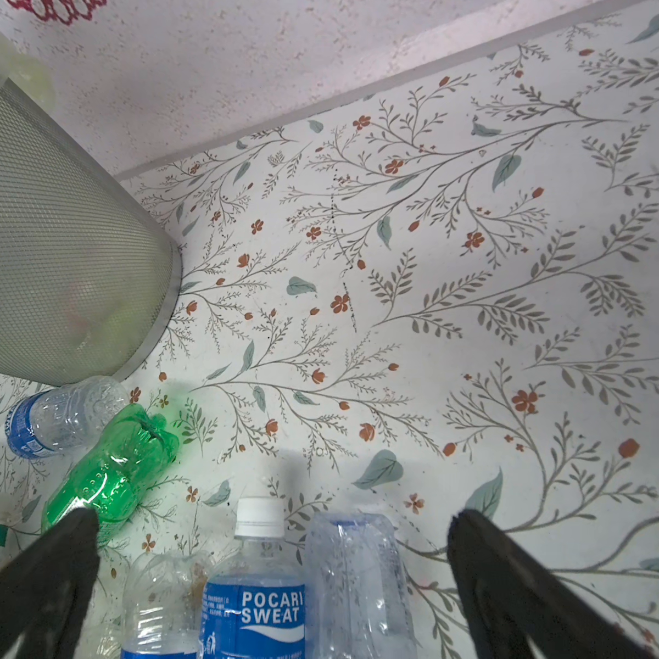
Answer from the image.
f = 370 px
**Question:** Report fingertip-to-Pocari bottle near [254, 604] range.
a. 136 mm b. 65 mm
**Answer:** a. 136 mm

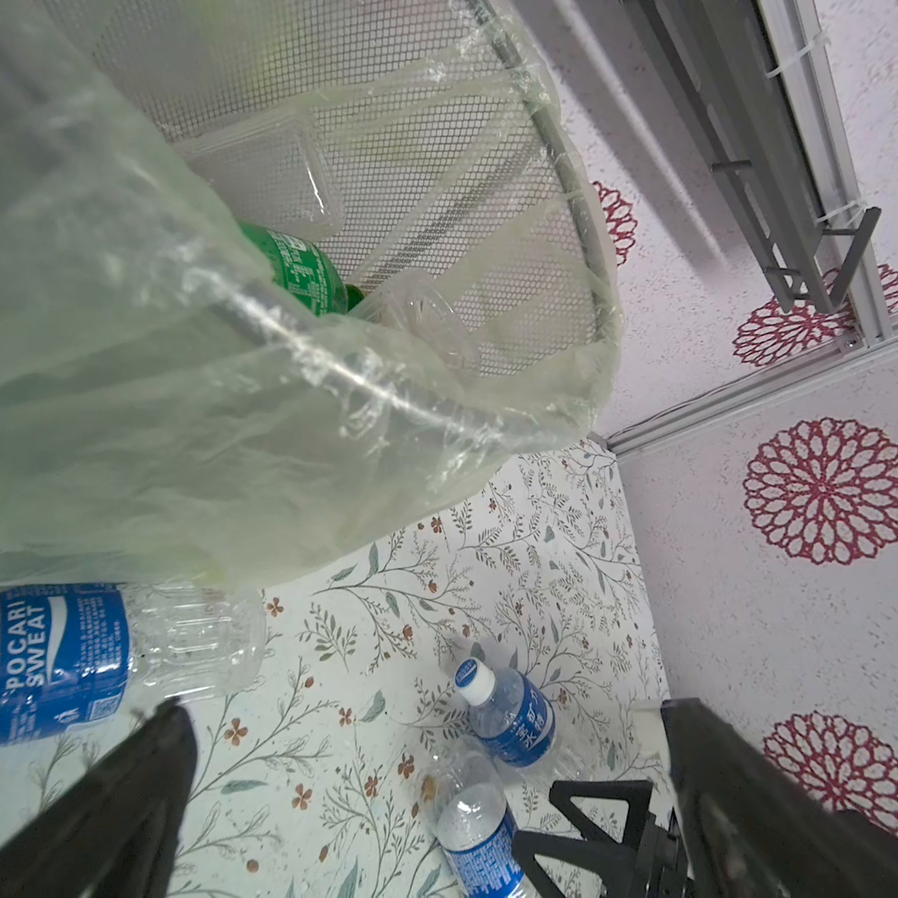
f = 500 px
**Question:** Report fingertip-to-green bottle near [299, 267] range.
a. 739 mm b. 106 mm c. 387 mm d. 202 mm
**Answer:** d. 202 mm

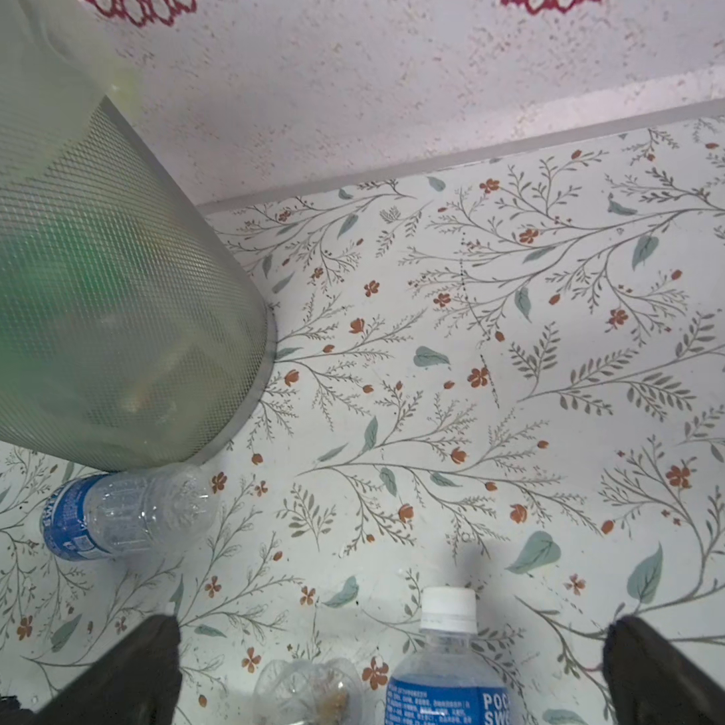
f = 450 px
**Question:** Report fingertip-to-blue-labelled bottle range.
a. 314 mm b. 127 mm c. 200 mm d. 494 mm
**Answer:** a. 314 mm

